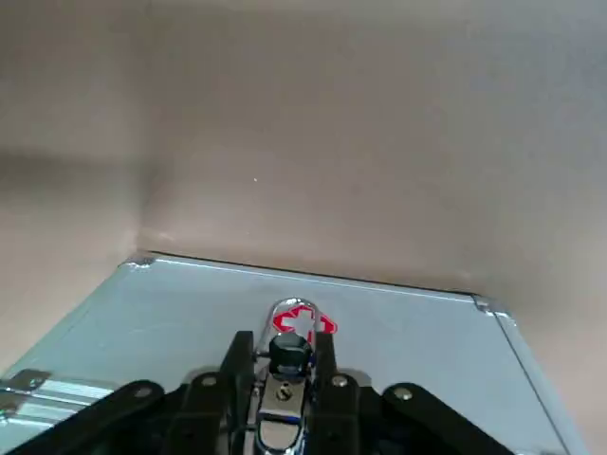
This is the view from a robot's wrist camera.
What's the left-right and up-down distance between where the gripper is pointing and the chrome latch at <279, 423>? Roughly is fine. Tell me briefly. Approximately 0 mm to the left and 13 mm down.
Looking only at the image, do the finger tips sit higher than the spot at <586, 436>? Yes.
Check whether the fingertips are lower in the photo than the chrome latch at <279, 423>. No.
